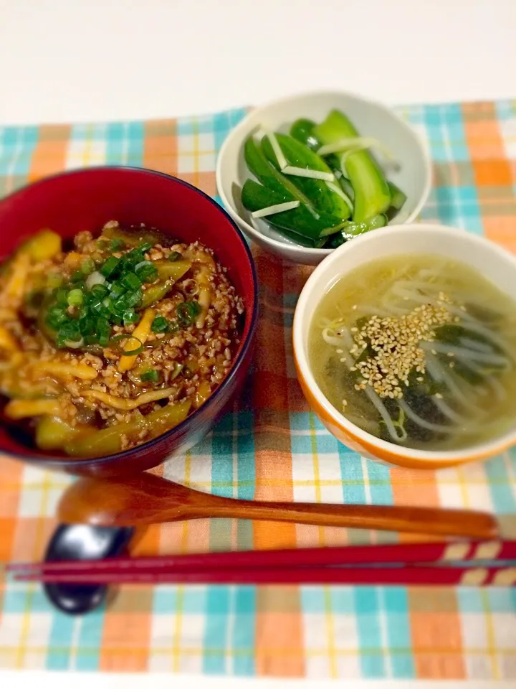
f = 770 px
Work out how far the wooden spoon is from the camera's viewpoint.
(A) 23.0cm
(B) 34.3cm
B
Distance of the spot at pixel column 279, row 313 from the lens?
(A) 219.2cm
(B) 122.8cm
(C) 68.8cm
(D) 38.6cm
D
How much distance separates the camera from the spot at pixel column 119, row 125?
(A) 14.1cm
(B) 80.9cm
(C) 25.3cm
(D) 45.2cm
D
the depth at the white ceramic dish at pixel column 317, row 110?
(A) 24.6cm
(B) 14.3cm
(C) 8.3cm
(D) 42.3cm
D
